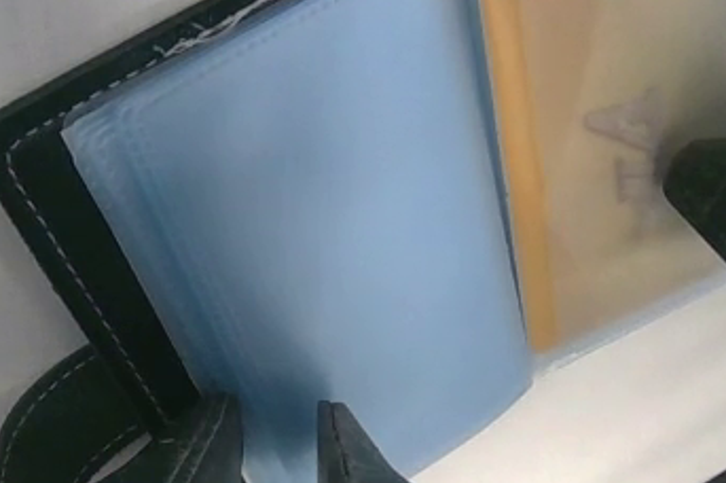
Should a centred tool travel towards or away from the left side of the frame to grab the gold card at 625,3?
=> Away from
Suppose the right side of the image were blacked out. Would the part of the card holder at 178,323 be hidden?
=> No
